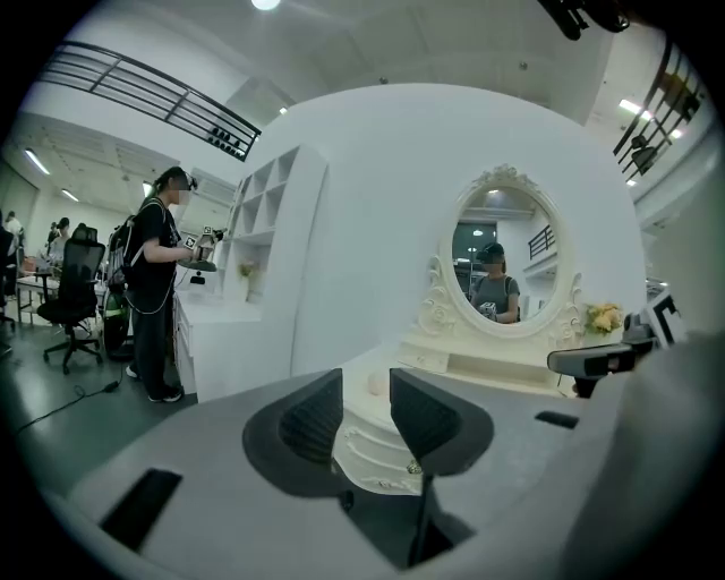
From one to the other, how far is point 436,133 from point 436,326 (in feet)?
3.388

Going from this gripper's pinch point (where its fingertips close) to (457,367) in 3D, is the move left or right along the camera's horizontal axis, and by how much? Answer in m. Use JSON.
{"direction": "right", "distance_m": 0.320}

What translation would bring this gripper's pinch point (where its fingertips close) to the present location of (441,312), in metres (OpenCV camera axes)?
(0.274, 0.043, 0.498)

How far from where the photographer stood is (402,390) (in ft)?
0.299

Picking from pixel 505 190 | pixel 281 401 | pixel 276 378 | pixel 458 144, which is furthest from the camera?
pixel 276 378

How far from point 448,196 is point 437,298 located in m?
0.473

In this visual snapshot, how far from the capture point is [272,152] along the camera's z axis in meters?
1.572

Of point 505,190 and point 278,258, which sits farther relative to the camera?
point 278,258

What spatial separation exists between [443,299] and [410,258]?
236 millimetres

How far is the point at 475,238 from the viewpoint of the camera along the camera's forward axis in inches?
24.64

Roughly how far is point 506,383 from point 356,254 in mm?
840

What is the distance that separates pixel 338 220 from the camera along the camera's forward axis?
95.8cm

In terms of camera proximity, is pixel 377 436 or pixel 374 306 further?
pixel 374 306

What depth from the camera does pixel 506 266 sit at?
568 millimetres

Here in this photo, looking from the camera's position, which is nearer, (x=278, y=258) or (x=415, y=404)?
(x=415, y=404)

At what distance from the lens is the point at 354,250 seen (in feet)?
2.903

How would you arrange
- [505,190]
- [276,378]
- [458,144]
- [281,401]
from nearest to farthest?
[281,401]
[505,190]
[458,144]
[276,378]

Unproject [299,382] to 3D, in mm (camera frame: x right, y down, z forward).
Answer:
(-37, 54, 85)

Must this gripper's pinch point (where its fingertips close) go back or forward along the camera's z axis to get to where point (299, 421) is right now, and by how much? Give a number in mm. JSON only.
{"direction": "back", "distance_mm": 45}

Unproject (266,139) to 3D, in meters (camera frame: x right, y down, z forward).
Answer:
(-1.421, -2.102, 1.788)

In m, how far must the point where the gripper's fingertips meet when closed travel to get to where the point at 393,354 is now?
0.593

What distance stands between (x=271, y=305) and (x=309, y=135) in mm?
1581

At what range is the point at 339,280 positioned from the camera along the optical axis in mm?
908

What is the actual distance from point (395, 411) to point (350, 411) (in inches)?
10.40

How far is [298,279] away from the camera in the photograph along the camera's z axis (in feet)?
3.312

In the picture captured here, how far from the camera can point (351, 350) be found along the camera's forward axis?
0.832 m

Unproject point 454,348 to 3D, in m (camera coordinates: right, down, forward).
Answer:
(0.294, 0.206, 0.511)
